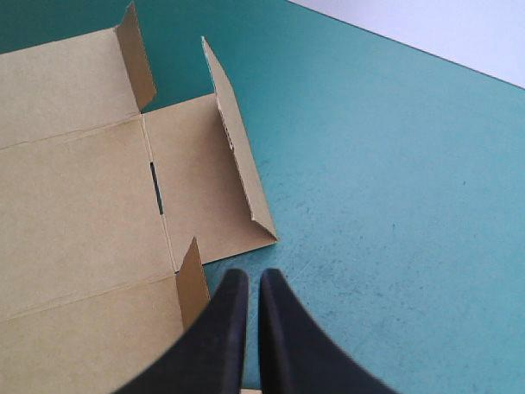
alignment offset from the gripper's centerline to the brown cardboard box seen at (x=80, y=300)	159mm left; 170mm down
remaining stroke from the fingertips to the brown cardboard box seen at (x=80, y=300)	237mm
